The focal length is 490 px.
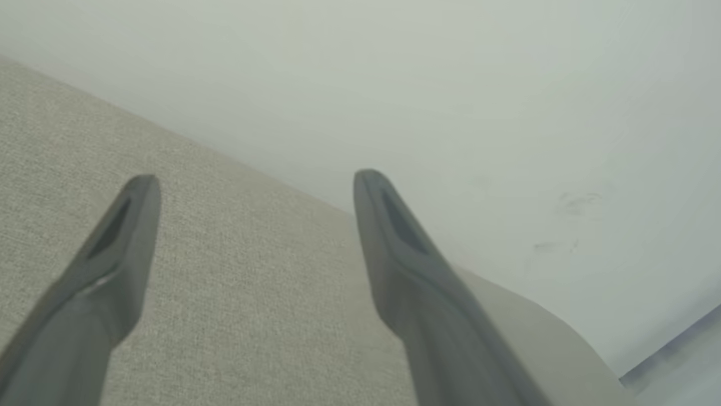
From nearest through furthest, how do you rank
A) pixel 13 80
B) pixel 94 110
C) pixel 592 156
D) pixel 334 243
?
pixel 13 80
pixel 94 110
pixel 334 243
pixel 592 156

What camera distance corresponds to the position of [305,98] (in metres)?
0.644

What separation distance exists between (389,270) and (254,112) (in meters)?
0.585

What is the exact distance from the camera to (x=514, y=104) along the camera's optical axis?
73.9 cm

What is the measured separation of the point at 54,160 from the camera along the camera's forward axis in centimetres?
29.9

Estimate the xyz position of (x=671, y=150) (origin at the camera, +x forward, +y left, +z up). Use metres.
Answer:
(0.877, -0.508, 0.089)

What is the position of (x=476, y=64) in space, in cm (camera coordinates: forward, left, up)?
(68.5, -15.8, 19.0)

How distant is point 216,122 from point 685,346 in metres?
1.201

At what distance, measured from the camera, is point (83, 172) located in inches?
12.20

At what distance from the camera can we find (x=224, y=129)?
638 mm

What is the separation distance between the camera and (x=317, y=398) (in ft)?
0.988

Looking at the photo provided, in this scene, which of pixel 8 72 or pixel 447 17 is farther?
pixel 447 17

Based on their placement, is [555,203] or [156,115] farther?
[555,203]

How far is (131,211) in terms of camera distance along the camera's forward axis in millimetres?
84

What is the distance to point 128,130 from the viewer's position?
0.393m

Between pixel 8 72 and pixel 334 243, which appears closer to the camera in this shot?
pixel 8 72

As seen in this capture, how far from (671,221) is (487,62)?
0.535m

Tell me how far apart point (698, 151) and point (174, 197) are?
34.97 inches

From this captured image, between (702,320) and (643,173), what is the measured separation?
1.833 ft

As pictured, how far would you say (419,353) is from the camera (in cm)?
7.7

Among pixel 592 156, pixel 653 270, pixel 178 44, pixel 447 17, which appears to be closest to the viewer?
pixel 178 44

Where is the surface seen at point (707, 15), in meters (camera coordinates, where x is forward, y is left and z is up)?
(0.742, -0.495, 0.270)

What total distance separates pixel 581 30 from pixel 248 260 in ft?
1.930
